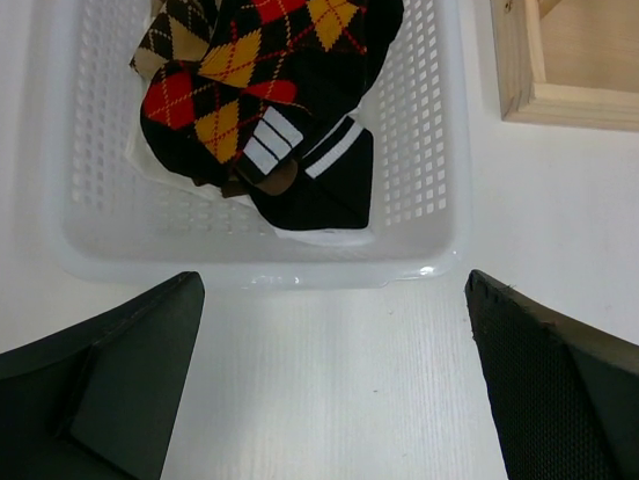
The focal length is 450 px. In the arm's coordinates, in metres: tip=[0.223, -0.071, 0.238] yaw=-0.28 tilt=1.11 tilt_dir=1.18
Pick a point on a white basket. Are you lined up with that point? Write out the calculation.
White basket: at (120, 226)
Going straight down, the gripper lands at: (275, 312)
Gap right in the image ≈ -0.118 m
Gap up in the image ≈ 0.060 m
Image right, in the arm's axes = (cos(yaw), sin(yaw)) = (cos(-0.28), sin(-0.28)) = (0.961, -0.276)
Image up, in the arm's axes = (-sin(yaw), cos(yaw)) = (0.276, 0.961)
Move = gap right × image right + gap up × image up = -0.118 × (0.961, -0.276) + 0.060 × (0.276, 0.961) = (-0.097, 0.090) m
Target = tip + move = (0.223, -0.071) + (-0.097, 0.090) = (0.126, 0.019) m
Distance to move = √((-0.097)² + 0.090²) = 0.132 m
Lined up (within 0.02 m)? 0.132 ≥ 0.02, so no
